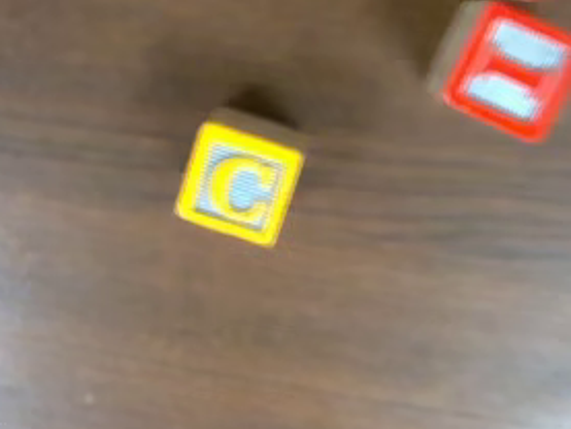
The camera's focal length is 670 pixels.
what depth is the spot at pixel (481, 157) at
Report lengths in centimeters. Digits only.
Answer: 21.6
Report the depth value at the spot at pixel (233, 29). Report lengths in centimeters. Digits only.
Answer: 20.9
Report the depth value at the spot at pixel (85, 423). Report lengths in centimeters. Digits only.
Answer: 25.7
